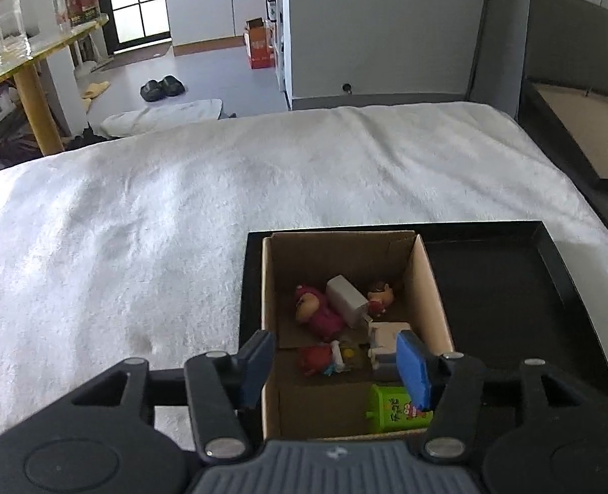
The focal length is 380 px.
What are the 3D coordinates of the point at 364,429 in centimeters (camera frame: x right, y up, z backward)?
(4.8, -15.3, -28.3)

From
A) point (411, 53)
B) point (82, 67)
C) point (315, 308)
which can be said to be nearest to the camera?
point (315, 308)

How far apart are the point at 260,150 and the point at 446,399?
58.7 centimetres

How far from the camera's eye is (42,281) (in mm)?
427

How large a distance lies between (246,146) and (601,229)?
1.978 ft

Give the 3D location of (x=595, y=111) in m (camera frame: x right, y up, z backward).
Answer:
(0.703, 0.335, -0.662)

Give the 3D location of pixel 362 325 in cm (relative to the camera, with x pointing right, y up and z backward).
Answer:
(5.5, -7.6, -35.1)

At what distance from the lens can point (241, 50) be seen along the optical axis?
2.22 metres

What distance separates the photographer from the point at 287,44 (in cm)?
139.6

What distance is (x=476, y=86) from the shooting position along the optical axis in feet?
4.99

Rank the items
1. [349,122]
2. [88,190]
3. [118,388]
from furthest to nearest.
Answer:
[349,122] → [88,190] → [118,388]

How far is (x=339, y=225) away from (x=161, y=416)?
0.31 meters

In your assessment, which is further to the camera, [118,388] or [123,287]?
[123,287]

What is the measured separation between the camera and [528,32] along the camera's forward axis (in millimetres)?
632

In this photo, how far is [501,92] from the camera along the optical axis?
1333 mm

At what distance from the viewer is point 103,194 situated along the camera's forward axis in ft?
1.83

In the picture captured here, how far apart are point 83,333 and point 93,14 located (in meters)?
0.84

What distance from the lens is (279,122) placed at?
2.209ft

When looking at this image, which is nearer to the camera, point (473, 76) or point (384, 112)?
point (384, 112)

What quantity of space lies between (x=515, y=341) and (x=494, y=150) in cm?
38.1

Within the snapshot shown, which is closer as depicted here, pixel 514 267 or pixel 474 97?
pixel 514 267

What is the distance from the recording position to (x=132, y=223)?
1.654 ft

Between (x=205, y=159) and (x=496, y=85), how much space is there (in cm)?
135.9
